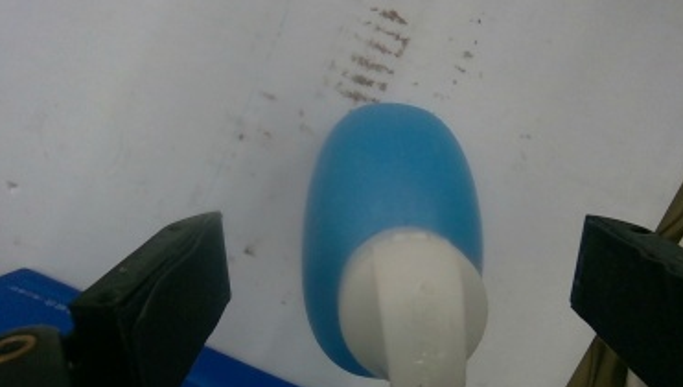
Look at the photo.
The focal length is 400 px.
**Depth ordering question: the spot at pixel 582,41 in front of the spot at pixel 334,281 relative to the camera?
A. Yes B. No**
B

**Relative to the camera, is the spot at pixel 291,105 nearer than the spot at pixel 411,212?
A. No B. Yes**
A

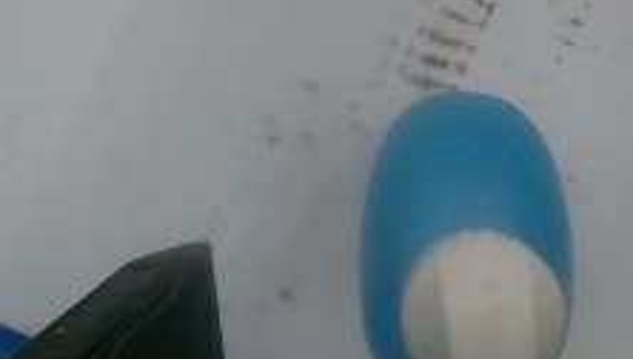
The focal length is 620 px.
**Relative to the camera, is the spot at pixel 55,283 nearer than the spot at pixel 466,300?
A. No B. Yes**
A

